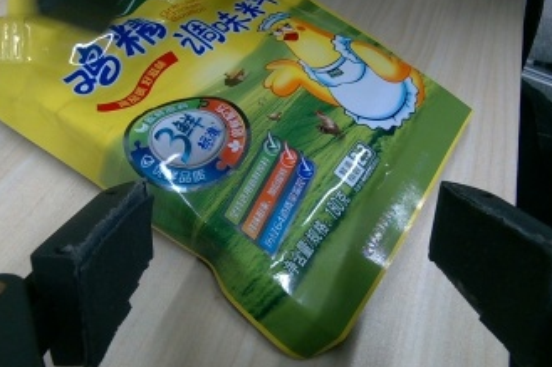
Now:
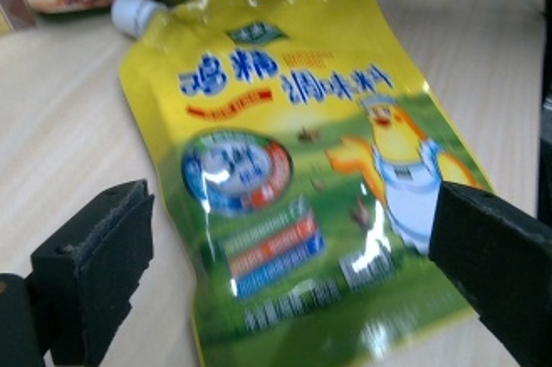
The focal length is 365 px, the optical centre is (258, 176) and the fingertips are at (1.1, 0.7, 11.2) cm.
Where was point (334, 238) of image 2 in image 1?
[318, 154]
